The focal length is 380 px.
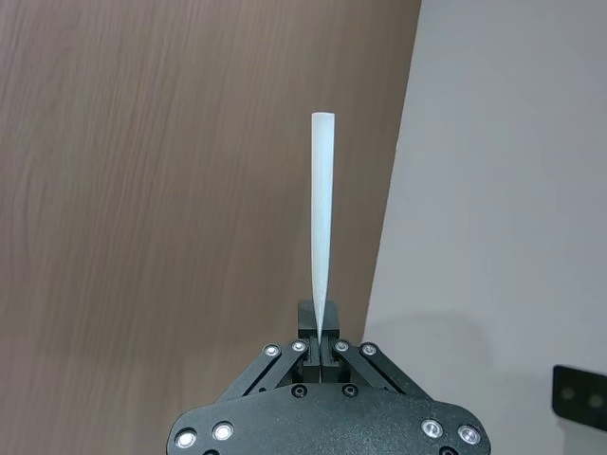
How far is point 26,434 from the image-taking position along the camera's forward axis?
27.9cm

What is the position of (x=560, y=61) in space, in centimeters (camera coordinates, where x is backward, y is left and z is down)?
(-49.4, -34.2, -22.8)

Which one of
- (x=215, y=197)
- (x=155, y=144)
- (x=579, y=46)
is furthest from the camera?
(x=579, y=46)

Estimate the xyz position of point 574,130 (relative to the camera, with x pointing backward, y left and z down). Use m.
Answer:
(-0.479, -0.350, -0.132)

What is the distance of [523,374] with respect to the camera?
1.558ft

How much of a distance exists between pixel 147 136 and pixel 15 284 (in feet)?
0.479

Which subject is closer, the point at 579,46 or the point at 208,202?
the point at 208,202

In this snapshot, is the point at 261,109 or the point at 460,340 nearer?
the point at 261,109

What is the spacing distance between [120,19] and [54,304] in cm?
21.8

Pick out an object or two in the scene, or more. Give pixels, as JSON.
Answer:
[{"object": "straw", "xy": [321, 218]}]

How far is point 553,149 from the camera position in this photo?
0.493m

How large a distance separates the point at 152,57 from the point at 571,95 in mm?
509

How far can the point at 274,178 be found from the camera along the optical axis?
44.1cm

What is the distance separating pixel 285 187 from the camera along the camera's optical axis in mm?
457

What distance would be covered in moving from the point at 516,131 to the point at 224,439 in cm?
57.3

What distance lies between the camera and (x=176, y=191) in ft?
1.135

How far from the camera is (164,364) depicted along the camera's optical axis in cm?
36.6

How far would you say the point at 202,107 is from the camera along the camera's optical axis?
0.347m
